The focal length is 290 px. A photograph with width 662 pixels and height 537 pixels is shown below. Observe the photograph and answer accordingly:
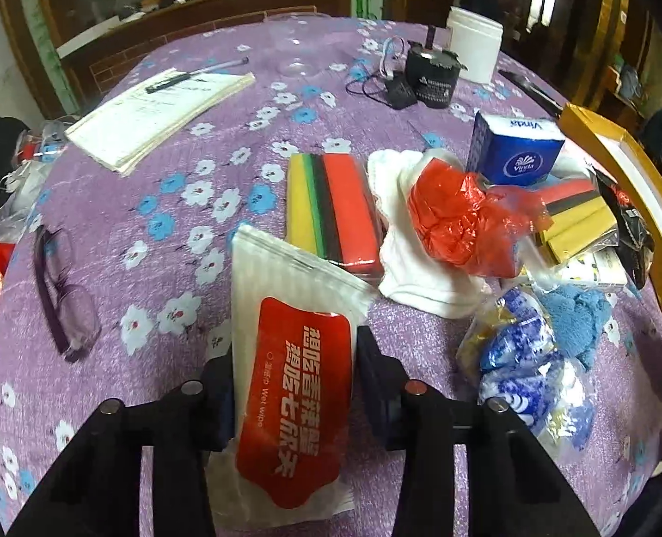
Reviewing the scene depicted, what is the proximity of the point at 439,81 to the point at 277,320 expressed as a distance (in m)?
0.28

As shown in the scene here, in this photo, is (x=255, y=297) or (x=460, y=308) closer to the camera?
(x=255, y=297)

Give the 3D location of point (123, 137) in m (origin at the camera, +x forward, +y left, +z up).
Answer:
(0.207, 0.205, 0.132)

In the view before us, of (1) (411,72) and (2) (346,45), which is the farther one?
(2) (346,45)

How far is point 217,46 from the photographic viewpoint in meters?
0.36

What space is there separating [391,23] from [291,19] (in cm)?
42.2

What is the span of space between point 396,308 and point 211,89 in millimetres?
302

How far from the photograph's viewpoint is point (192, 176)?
18.8 cm

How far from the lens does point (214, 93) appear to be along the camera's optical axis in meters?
0.24

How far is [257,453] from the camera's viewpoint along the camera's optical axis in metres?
0.07

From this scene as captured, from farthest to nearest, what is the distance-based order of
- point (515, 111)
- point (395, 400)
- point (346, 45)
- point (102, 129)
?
point (346, 45)
point (515, 111)
point (102, 129)
point (395, 400)

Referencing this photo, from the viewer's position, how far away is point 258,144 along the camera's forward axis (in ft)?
0.66

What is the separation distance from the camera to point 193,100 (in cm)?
24.2

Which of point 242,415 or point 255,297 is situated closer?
point 242,415

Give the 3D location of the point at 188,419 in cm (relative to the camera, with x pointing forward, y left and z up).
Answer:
(6.0, 3.6, -4.0)

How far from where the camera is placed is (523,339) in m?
0.09

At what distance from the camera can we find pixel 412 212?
14.4 cm

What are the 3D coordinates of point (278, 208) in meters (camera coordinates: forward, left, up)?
(0.165, 0.031, 0.036)

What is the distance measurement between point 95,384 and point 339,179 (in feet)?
0.61

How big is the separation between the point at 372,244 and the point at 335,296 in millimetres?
40

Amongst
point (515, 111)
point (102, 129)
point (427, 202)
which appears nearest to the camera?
point (427, 202)

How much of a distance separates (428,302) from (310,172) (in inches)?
3.95

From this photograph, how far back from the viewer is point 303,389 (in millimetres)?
89
